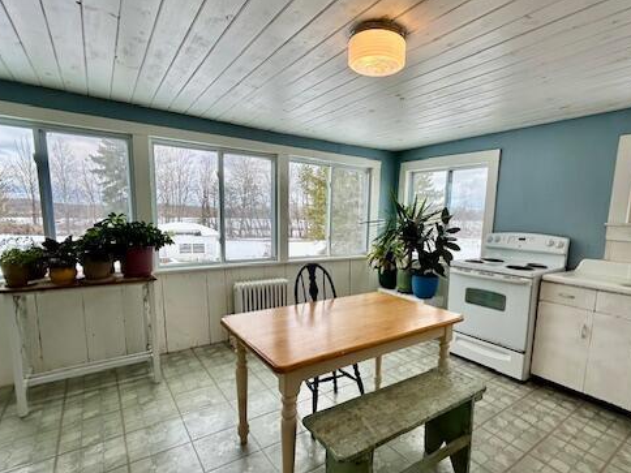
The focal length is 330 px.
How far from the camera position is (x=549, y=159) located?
9.45 feet

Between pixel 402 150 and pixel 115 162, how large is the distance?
3226mm

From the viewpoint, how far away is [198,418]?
2.25 metres

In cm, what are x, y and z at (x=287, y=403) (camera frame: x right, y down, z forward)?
(-11, 72, 140)

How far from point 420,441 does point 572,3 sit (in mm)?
2289

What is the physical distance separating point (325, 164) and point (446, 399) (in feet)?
10.4

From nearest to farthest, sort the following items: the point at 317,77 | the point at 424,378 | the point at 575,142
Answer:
the point at 424,378, the point at 317,77, the point at 575,142

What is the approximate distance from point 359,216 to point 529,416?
299 centimetres

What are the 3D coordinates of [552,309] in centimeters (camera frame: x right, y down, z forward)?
(188, 58, 239)

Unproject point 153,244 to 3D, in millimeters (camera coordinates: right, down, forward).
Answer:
(-1230, 81, 2777)

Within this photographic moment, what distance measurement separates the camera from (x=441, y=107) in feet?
8.68

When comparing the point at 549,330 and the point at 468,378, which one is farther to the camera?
the point at 549,330

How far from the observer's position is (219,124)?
348cm

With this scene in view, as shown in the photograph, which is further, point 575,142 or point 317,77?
point 575,142

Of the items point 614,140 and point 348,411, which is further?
point 614,140

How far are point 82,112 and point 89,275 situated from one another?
1283 mm

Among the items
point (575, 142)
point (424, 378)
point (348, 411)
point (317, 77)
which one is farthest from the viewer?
point (575, 142)

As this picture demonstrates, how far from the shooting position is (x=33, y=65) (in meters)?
2.39

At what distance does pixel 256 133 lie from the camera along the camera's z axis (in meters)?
3.66

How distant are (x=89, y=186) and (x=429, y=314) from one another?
291 cm

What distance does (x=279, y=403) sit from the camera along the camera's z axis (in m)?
2.38

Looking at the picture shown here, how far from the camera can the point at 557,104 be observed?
7.99 feet

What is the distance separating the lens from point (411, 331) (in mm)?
1660
